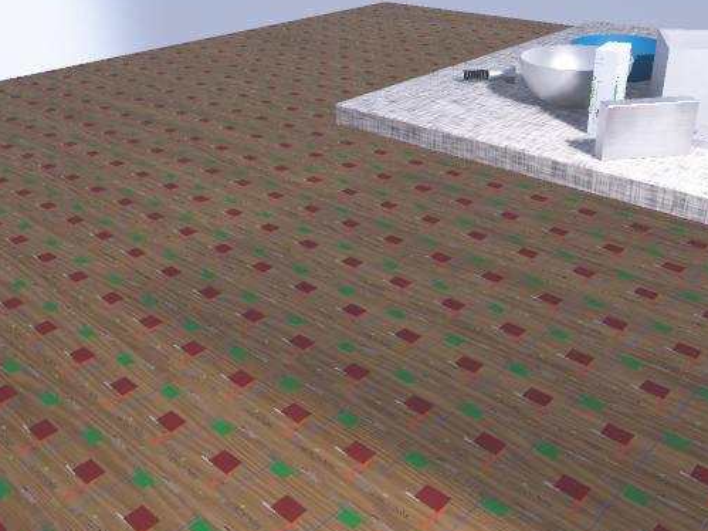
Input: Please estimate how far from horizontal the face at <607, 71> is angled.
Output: 89 deg.
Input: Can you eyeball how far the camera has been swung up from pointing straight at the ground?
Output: 61 deg.
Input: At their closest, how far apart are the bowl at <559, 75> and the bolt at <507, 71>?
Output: 0.047m.
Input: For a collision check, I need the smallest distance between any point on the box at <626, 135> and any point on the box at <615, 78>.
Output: 0.048m.
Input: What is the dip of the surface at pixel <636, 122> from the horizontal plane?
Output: 90 deg.
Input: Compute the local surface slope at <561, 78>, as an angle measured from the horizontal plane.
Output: 78 deg.
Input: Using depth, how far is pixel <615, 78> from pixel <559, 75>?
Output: 0.096m.
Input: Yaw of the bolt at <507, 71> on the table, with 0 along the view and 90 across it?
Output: 85 deg.
